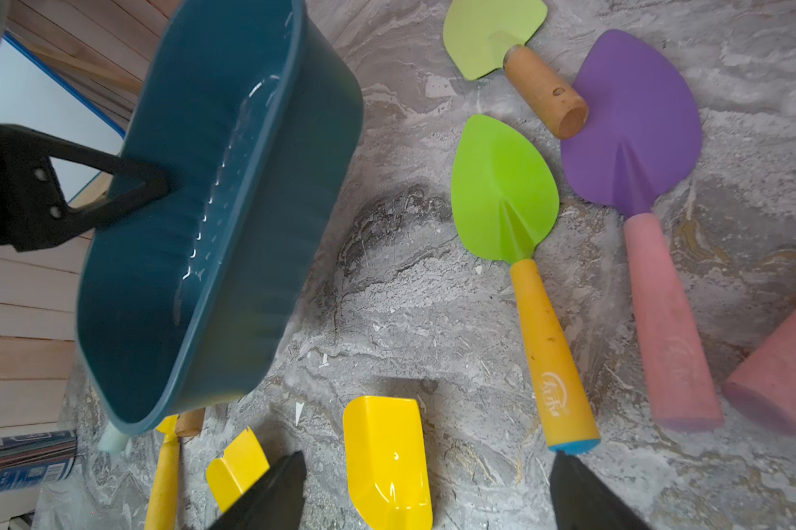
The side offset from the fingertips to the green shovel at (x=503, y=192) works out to 5.0 centimetres to the right.
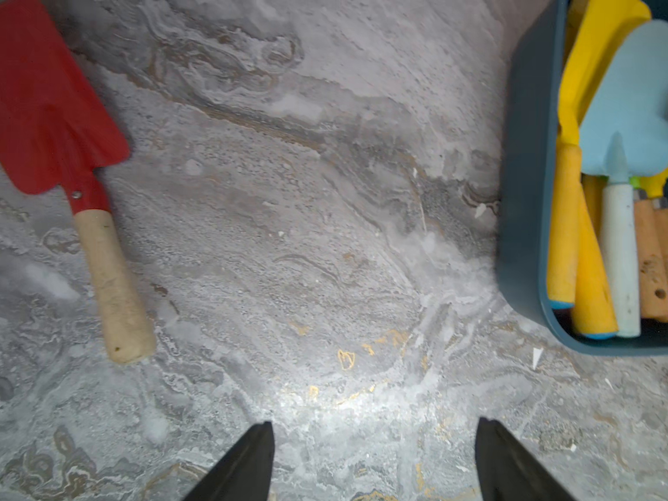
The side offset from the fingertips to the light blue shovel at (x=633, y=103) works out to 17.2 centimetres to the right.
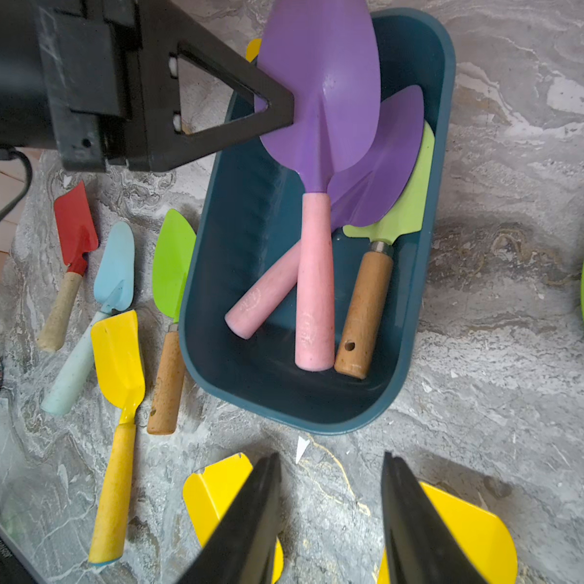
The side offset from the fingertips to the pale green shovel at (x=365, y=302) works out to 2.0 centimetres to the right.
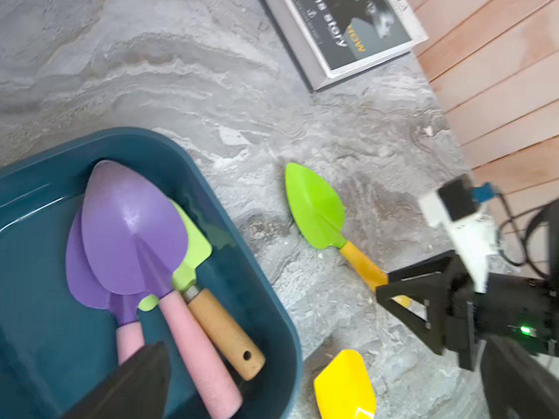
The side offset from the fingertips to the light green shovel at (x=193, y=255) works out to 11.9 centimetres to the left.
